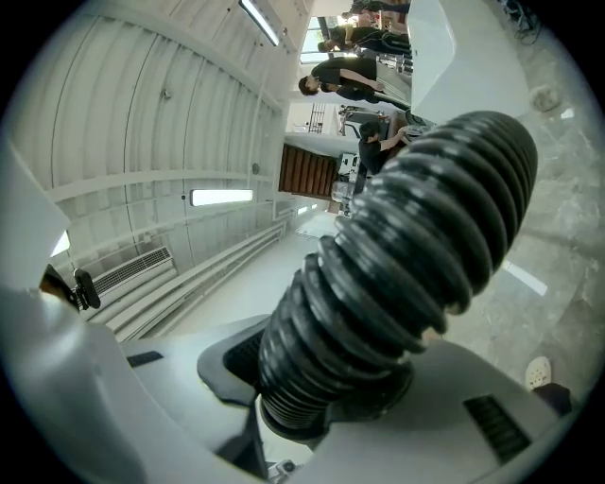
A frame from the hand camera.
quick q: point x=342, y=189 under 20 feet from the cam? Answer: Yes
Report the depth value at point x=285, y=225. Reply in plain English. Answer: From where the picture was taken, point x=285, y=225 is about 15.2 feet away.
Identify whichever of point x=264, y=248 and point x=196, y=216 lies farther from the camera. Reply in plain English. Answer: Of the pair point x=264, y=248 and point x=196, y=216, the one farther out is point x=264, y=248.
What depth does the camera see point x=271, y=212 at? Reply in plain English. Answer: Relative to the camera, point x=271, y=212 sits at a depth of 11.4 feet.
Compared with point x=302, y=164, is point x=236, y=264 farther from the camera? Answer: No
